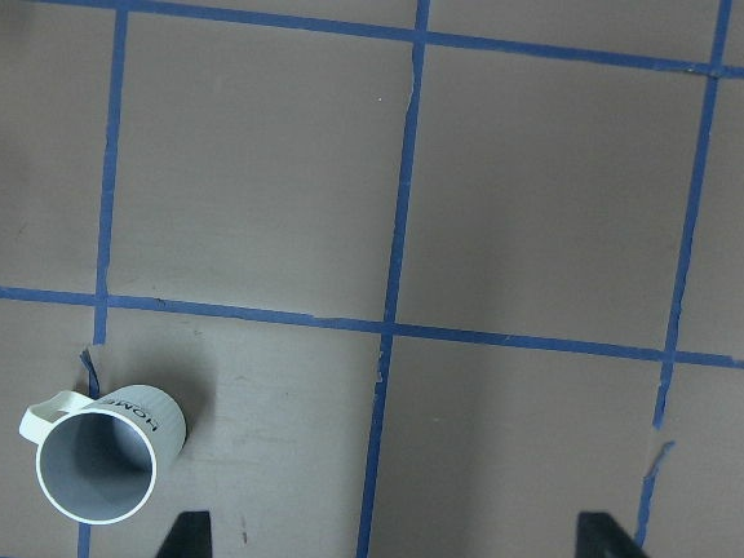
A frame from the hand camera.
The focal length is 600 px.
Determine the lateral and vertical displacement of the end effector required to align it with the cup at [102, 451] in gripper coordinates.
21.6 cm to the left; 9.6 cm down
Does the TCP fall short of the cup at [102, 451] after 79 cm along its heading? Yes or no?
no
